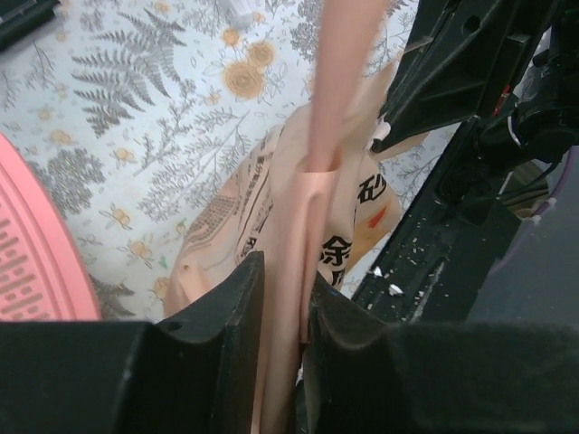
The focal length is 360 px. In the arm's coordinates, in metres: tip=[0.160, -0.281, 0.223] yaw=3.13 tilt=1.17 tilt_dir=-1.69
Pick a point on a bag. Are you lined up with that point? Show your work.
Bag: pixel (304, 205)
Going straight down, the gripper lands at: (226, 295)
Error right in the picture ≈ -0.009 m, after correcting for the viewing angle (in raw pixels, the point is right of the landing spot)
Error up in the picture ≈ 0.005 m
Picture right, in the arm's axes = (cos(yaw), sin(yaw)) = (cos(3.13), sin(3.13)) = (-1.000, 0.012)
Picture up, in the arm's axes = (-sin(yaw), cos(yaw)) = (-0.012, -1.000)
Move = error right × picture right + error up × picture up = -0.009 × (-1.000, 0.012) + 0.005 × (-0.012, -1.000) = (0.009, -0.005) m
Goal = tip + move = (0.160, -0.281) + (0.009, -0.005) = (0.169, -0.286) m
Distance to move = √(0.009² + (-0.005)²) = 0.010 m
Lined up (within 0.02 m)? 0.010 < 0.02, so yes
